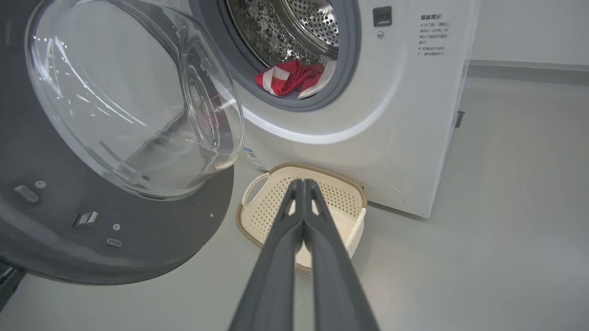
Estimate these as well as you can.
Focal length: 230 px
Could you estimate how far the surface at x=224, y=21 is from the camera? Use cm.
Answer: About 41.9 cm
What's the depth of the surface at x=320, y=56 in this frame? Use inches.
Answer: About 18.5 in
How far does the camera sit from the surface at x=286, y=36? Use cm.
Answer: About 45.1 cm
